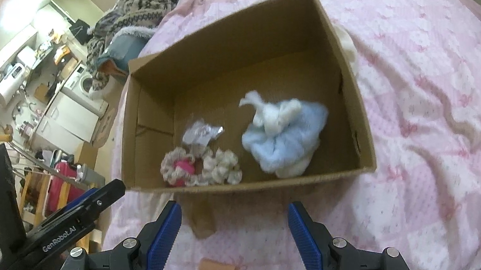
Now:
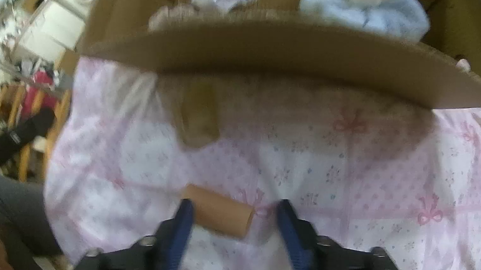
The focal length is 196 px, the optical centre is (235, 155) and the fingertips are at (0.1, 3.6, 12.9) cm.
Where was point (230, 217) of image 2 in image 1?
out of view
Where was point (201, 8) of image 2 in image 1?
[190, 147]
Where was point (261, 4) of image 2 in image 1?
[226, 136]
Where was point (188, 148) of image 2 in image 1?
[199, 238]
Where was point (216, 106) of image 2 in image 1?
[211, 212]
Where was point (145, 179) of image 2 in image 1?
[178, 258]
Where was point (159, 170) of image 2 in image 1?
[185, 252]
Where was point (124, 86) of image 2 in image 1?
[154, 199]
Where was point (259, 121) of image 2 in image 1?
[235, 217]
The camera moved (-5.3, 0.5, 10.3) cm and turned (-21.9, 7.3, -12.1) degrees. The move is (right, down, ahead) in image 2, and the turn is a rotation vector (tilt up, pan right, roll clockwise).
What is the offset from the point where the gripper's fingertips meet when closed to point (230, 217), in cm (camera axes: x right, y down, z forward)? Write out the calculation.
In image 1: out of view, so can't triangulate
Estimated depth: about 11.4 cm
Right of the camera: about -0.3 cm
Down from the camera: about 3.8 cm
Offset = (right, down, depth) - fingertips = (-0.3, 3.8, 11.4) - (0.1, 3.6, 12.9) = (-0.4, 0.2, -1.5) cm
Would closing now pinch that exact spot? yes
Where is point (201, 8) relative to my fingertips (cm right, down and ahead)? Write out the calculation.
In image 1: (190, 147)
Lens distortion: too large to triangulate
Estimated depth: about 14.3 cm
Right of the camera: about -3.2 cm
Down from the camera: about -13.7 cm
Offset = (right, down, depth) - fingertips = (-3.2, -13.7, 14.3) - (0.1, 3.6, 12.9) = (-3.3, -17.3, 1.4) cm
Would closing now pinch that exact spot? no
